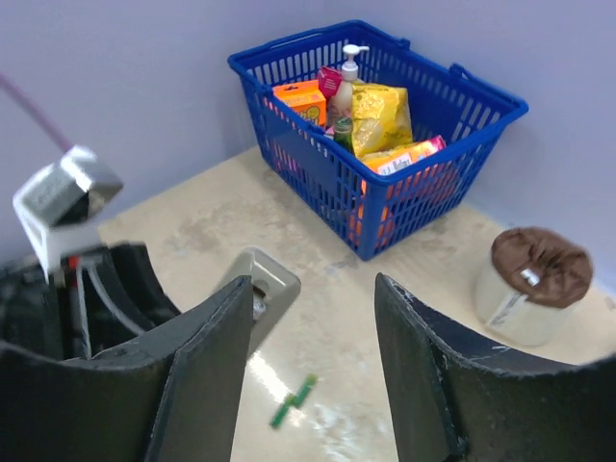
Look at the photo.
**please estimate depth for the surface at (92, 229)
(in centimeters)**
around 26.1 cm

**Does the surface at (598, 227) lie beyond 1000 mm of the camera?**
nope

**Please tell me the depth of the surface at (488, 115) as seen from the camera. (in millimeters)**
around 570 mm

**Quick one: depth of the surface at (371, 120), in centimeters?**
around 63.7 cm

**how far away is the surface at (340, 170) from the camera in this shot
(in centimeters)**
around 51.2 cm

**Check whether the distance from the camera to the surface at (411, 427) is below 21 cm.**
yep

